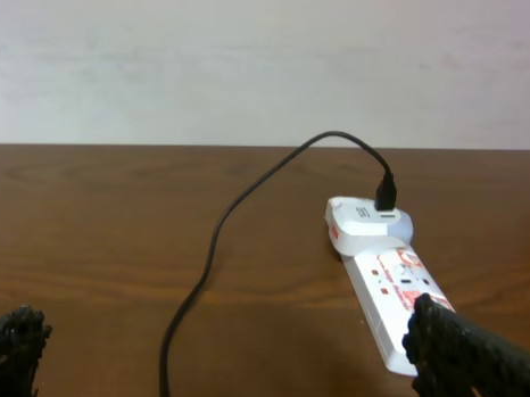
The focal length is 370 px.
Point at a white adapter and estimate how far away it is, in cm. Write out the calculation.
Location: (370, 233)
Opposite edges: (356, 294), (422, 265)
Size in pixels = √((422 − 356)² + (294 − 265)²) = 72 px
Real size ≈ 6.1 cm
Depth = focal length × real size ÷ size in pixels = 370 × 6.1 ÷ 72 = 31.3 cm
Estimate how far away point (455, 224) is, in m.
0.412
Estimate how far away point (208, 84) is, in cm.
57.3
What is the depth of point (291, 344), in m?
0.282
